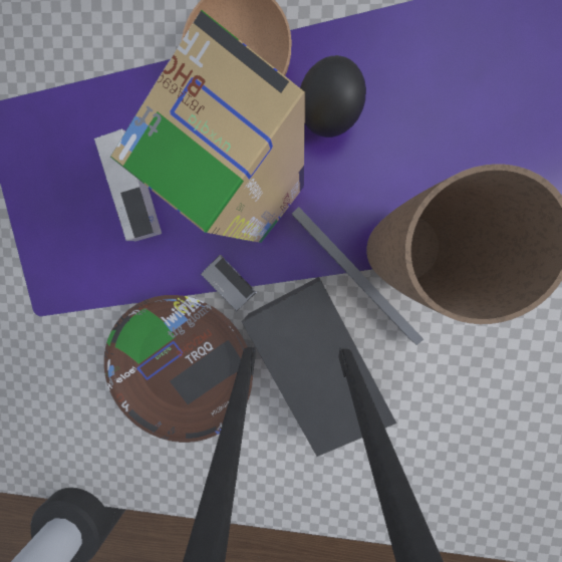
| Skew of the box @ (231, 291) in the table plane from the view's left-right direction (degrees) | 46 |
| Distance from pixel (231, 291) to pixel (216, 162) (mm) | 175 |
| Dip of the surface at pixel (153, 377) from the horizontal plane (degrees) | 0 |
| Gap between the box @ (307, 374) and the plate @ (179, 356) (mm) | 11 |
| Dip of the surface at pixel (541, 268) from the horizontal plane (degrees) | 90 |
